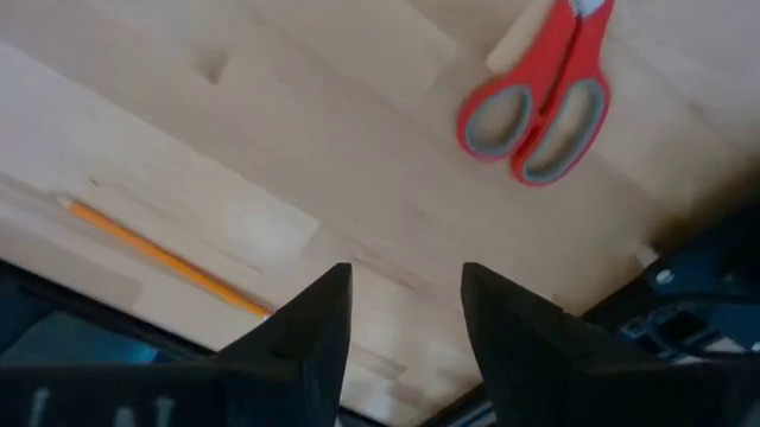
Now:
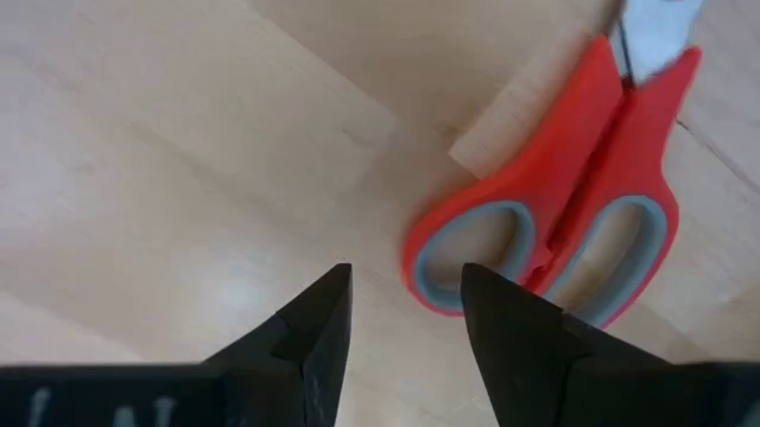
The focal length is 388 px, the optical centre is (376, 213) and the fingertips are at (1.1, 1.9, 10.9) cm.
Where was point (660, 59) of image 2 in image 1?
[596, 1]
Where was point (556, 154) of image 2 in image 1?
[543, 58]
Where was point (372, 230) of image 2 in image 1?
[439, 111]
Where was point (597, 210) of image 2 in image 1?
[566, 90]
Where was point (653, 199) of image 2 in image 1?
[596, 82]
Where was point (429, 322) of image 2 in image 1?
[472, 170]
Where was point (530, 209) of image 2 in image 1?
[530, 90]
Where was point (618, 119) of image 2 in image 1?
[574, 36]
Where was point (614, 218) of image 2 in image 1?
[576, 95]
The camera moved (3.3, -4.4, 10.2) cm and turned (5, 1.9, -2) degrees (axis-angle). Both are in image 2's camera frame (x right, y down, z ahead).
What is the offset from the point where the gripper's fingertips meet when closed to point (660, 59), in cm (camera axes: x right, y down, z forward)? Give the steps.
In image 1: (596, 1)
Lens distortion: small
Corrected for the turn = (596, 1) rotated by (-5, -1.9, 2) degrees = (577, 53)
Parallax in x = 577 - 660 = -83 px
Pixels from centre = 577 - 376 = 201 px
Depth = (focal length * move right - pixels from centre * move ahead) / parallax = (388 * 3.3 - 201 * 10.2) / (-83) = (1280.4 - 2050.2) / (-83) = -769.8 / (-83) = 9.3 cm
Right of the camera = (x - centre x) * depth / focal length = (660 - 376) * 9.3 / 388 = 6.8 cm
Down from the camera = (y - centre y) * depth / focal length = (59 - 213) * 9.3 / 388 = -3.7 cm
From the fingertips = (right, down, depth) - fingertips = (6.8, -3.7, 9.3) - (1.1, 1.9, 10.9) = (5.7, -5.6, -1.6) cm
Is that point where the fingertips would close? no
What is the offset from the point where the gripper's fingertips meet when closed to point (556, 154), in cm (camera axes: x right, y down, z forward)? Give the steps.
In image 1: (543, 58)
Lens distortion: too large to triangulate
Estimated depth ~ 10.4 cm
Right of the camera = (x - centre x) * depth / focal length = (556 - 376) * 10.4 / 388 = 4.8 cm
Down from the camera = (y - centre y) * depth / focal length = (154 - 213) * 10.4 / 388 = -1.6 cm
From the fingertips = (right, down, depth) - fingertips = (4.8, -1.6, 10.4) - (1.1, 1.9, 10.9) = (3.7, -3.5, -0.5) cm
Is that point where the fingertips would close? no
